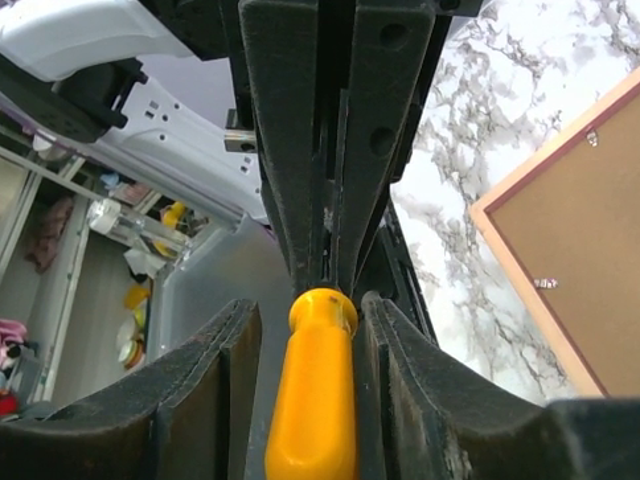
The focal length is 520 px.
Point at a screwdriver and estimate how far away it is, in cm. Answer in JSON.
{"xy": [311, 435], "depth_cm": 9.1}
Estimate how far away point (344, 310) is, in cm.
13.7
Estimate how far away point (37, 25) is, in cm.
33.8
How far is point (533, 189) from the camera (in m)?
0.513
